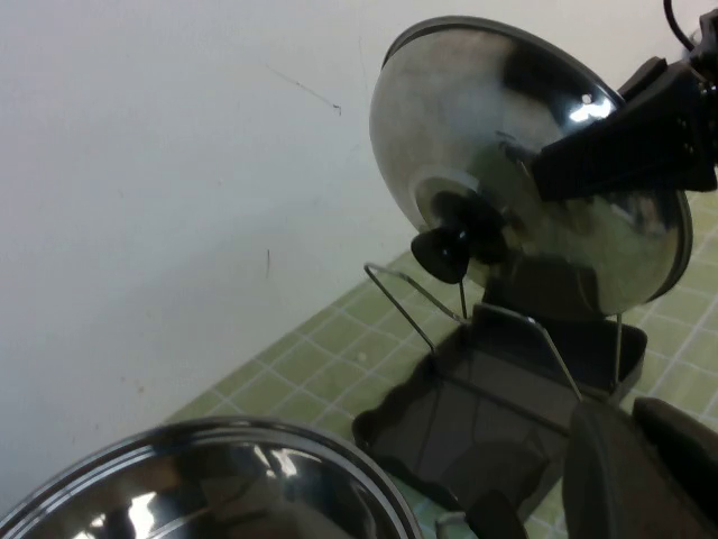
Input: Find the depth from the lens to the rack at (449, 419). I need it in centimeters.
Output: around 56.4 cm
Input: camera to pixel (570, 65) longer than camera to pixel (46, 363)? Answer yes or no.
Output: no
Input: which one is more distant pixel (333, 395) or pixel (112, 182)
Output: pixel (333, 395)
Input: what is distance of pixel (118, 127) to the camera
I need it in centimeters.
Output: around 48.9 cm
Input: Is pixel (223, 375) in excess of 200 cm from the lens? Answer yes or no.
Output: no
